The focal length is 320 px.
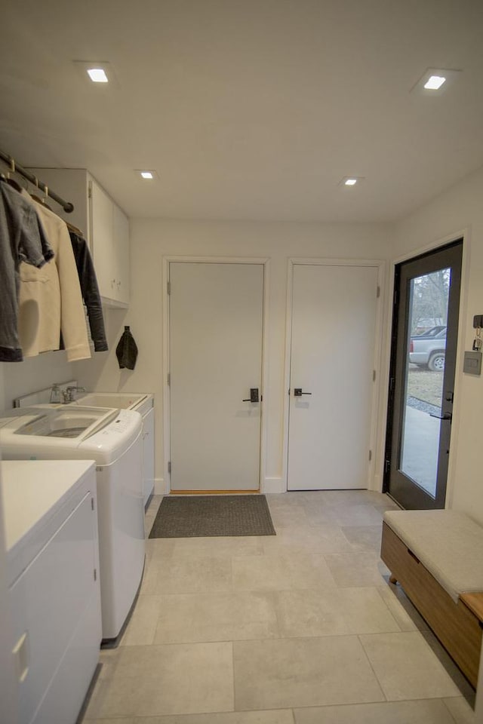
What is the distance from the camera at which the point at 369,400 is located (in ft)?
9.96

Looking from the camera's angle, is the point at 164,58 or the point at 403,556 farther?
the point at 403,556

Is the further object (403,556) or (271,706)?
(403,556)

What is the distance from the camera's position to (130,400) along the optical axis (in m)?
2.73

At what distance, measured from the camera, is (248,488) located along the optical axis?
3.04 metres

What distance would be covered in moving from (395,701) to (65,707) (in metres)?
1.28

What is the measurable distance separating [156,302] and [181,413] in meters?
1.04

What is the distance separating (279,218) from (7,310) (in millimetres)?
2326

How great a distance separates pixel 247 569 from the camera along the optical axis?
2.06 meters

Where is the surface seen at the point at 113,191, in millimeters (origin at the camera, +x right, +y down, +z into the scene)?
(-920, -1229, 2291)

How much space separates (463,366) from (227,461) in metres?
2.04

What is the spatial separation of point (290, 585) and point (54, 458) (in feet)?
5.07

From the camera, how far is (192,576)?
1.99 m

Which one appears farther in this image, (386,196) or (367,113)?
(386,196)

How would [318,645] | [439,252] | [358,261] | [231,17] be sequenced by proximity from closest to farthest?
[231,17]
[318,645]
[439,252]
[358,261]

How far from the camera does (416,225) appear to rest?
100 inches

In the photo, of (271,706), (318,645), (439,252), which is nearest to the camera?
(271,706)

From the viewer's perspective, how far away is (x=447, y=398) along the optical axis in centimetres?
221

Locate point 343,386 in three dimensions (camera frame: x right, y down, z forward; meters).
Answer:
(0.97, 0.23, 3.01)

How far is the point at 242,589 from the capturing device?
1894 millimetres

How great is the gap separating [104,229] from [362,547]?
2.90m

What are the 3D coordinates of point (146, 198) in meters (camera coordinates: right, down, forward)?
(-0.72, -1.24, 2.41)

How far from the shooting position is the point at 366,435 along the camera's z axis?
10.1ft
